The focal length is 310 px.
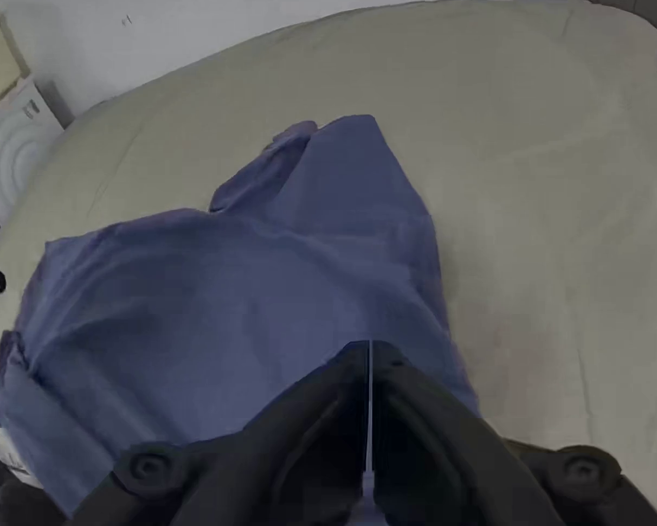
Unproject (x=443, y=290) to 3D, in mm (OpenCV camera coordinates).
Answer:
(80, 21, 207)

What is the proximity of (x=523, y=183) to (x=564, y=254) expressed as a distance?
0.077 metres

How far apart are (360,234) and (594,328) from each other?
7.26 inches

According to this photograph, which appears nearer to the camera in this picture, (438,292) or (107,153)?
(438,292)

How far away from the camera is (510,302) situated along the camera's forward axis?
18.8 centimetres

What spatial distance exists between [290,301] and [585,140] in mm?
321

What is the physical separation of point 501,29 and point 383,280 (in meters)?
0.558

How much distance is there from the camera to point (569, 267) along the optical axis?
0.181m

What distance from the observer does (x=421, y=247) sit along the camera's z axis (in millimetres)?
210

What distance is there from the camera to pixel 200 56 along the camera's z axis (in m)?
0.888

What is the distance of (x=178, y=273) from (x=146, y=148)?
377mm

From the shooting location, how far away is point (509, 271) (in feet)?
0.649

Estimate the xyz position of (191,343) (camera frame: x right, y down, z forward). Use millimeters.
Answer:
(-110, 66, 230)

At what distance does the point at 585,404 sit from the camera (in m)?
0.139

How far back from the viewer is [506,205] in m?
0.223

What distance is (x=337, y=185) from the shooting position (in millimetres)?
262

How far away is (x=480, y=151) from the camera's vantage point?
258mm

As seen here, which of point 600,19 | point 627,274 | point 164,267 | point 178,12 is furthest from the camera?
point 178,12

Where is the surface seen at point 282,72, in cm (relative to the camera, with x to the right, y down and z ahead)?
(-9.8, -34.9, 50.1)

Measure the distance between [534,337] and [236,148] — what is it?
0.389m

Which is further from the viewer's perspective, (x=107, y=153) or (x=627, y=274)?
(x=107, y=153)

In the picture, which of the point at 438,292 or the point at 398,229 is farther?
the point at 398,229

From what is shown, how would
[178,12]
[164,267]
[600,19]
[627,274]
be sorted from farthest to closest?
[178,12], [600,19], [164,267], [627,274]
